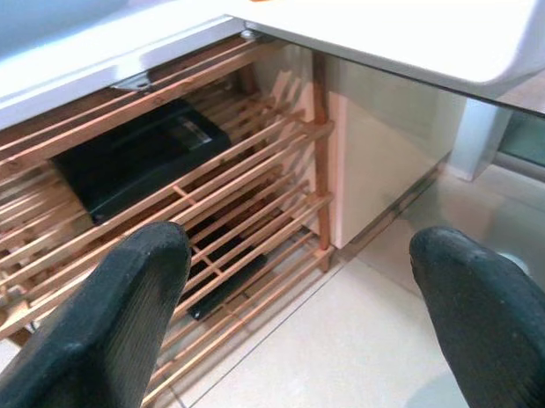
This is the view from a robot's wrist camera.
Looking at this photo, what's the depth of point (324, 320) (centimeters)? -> about 83.9 centimeters
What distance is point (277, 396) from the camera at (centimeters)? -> about 75.1 centimeters
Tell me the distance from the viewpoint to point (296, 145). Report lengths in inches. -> about 24.6 inches
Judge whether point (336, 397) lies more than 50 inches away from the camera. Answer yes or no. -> no
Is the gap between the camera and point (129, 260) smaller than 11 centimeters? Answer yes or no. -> yes
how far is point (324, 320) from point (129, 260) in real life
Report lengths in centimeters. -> about 82.5 centimeters
